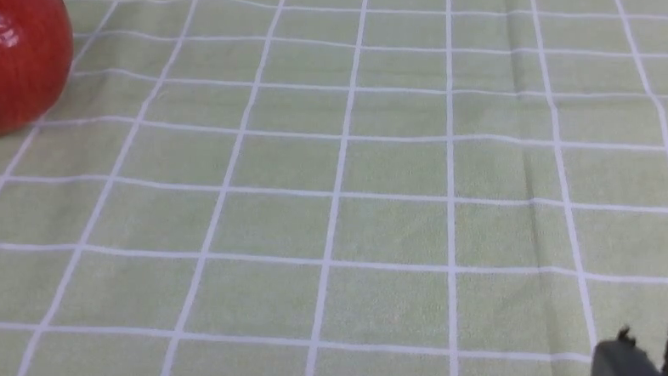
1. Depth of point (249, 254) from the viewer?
29.6 cm
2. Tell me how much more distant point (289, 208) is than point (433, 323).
4.6 cm
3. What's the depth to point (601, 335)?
26.2 cm
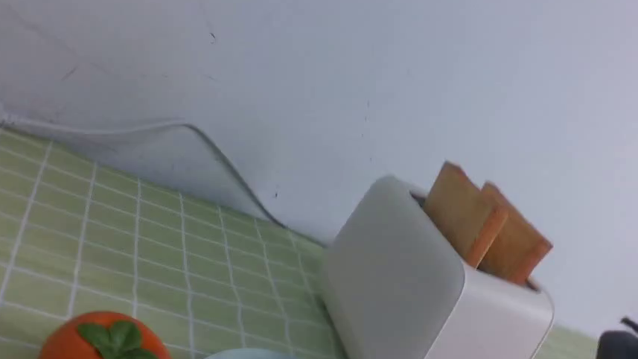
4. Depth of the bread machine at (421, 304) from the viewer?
55.5 cm
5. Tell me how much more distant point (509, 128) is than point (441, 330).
36.7 cm
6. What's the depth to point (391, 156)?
88.5 cm
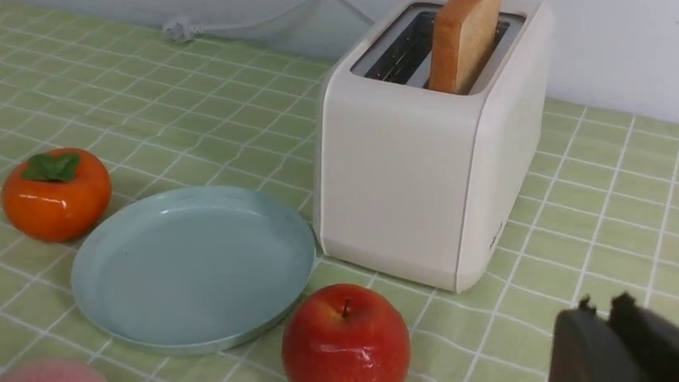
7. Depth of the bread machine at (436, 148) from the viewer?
47.6 cm
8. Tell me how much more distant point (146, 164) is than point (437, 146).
25.0 cm
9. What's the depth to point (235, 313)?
54.5 cm
